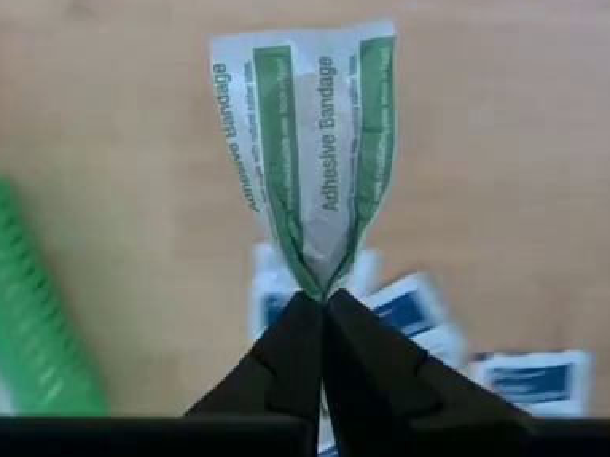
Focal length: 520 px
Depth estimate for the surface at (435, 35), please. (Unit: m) 0.188 m.
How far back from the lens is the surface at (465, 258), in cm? 21.6 cm.
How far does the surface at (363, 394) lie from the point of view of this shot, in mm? 73 mm.
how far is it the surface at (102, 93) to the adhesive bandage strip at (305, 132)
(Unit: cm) 13.3 cm.
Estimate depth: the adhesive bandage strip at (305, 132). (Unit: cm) 9.5 cm.
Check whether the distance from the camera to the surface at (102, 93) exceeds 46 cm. Nope.
